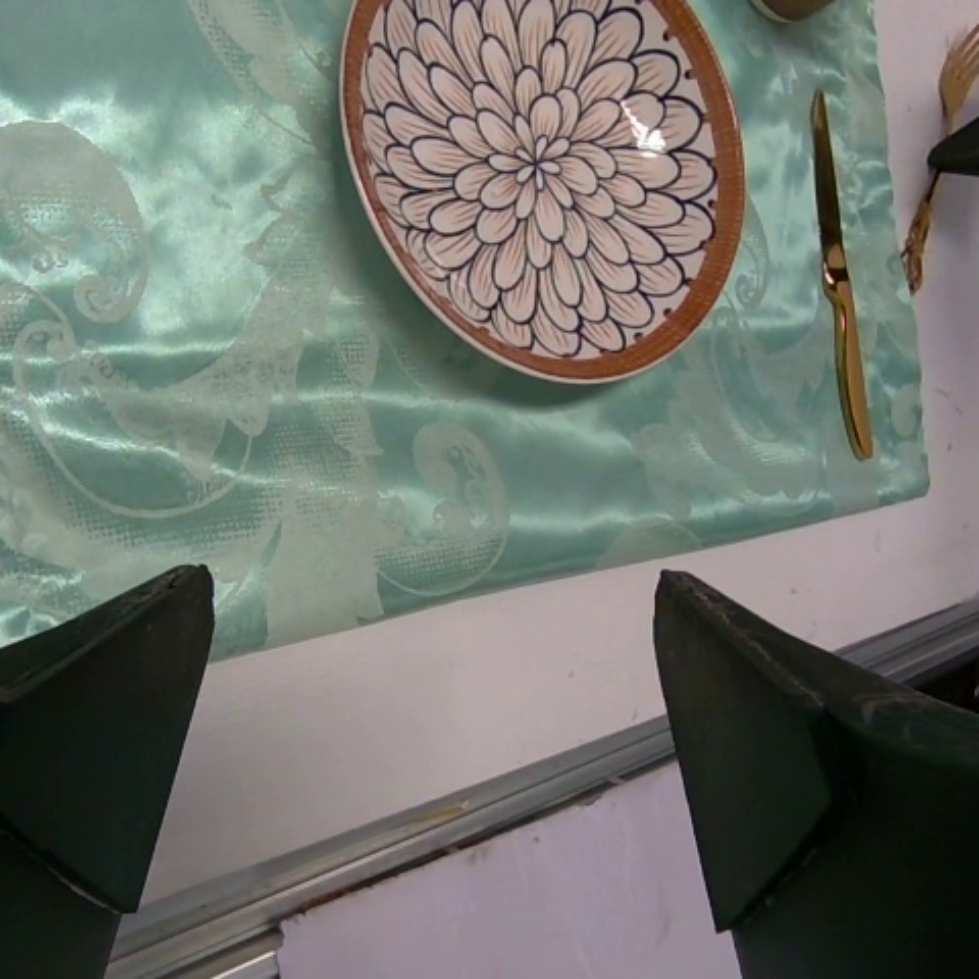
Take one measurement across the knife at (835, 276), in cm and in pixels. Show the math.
Physical size ≈ 20.7 cm
Edges: (811, 108), (862, 459)
Apparent size = √((862 - 811)² + (459 - 108)²) = 355 px
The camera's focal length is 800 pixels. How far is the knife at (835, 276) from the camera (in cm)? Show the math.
Distance from the camera = focal length × physical size / apparent size = 800 × 20.7 / 355 = 46.6 cm
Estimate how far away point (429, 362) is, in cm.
34.8
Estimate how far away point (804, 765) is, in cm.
8.4
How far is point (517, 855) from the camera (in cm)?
37.2
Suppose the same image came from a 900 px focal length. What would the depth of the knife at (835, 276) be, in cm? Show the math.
Distance from the camera = focal length × physical size / apparent size = 900 × 20.7 / 355 = 52.5 cm
